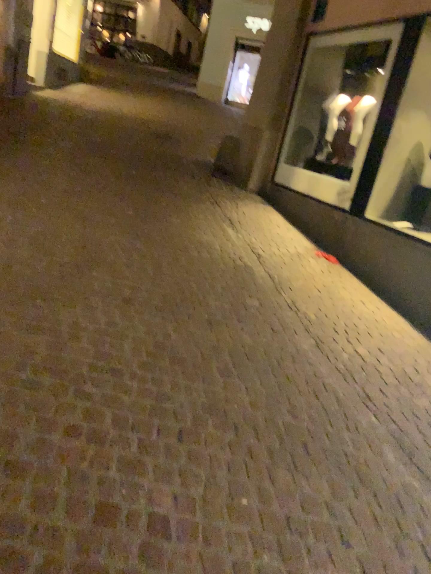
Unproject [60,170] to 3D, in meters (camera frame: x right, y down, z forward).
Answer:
(-1.59, -1.14, 4.92)

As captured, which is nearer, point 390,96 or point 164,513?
point 164,513

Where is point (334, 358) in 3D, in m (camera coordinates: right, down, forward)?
(0.75, 0.49, 3.00)

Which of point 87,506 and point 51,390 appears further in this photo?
point 51,390

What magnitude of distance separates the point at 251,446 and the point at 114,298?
128 centimetres

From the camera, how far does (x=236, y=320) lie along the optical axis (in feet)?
10.2

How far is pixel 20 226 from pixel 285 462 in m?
2.51

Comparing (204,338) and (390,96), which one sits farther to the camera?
(390,96)

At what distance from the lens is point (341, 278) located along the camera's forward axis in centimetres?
442

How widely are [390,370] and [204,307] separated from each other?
1.26 meters

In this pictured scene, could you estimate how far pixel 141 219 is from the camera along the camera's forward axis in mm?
4352

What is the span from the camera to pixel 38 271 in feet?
9.51

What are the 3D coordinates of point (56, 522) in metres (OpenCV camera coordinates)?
(-0.47, 0.72, 1.42)

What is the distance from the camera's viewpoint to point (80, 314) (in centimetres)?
258

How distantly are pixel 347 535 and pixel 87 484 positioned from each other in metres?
0.96

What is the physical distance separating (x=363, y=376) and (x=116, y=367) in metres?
1.52

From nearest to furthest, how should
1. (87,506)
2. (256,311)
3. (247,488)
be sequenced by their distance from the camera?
1. (87,506)
2. (247,488)
3. (256,311)

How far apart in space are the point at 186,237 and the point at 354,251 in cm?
167

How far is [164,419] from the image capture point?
6.61 feet

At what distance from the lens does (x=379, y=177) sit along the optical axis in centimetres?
464

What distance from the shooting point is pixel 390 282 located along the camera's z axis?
422 centimetres

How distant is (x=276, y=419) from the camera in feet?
7.42

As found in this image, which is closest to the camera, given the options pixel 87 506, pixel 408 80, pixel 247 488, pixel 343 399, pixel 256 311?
pixel 87 506
